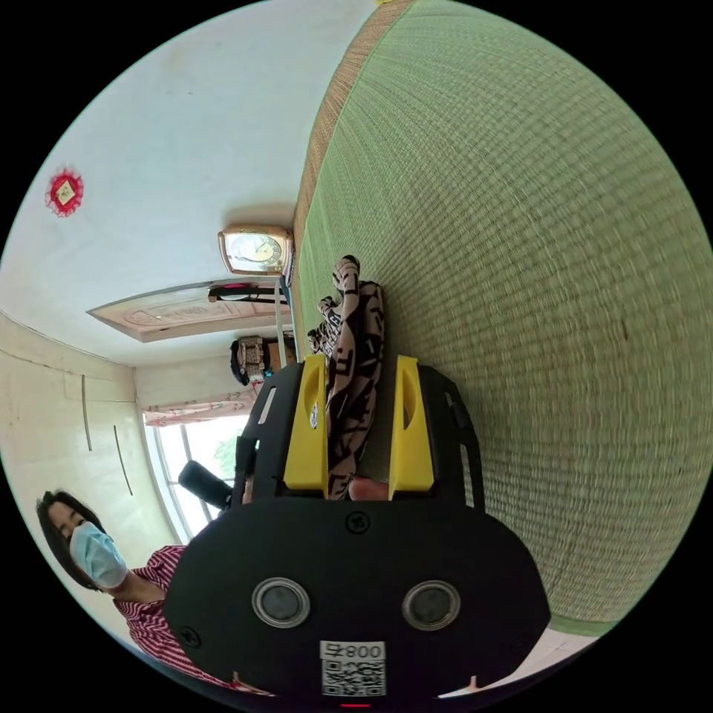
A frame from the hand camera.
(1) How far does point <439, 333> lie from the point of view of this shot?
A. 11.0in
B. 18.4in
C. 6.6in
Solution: C. 6.6in
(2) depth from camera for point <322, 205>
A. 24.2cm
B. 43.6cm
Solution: B. 43.6cm
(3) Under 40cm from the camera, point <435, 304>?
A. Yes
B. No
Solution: A. Yes
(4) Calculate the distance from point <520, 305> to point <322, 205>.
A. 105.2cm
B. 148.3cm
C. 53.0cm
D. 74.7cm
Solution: C. 53.0cm
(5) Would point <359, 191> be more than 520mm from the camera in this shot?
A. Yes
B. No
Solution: B. No
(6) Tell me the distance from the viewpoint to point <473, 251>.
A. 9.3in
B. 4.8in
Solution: B. 4.8in
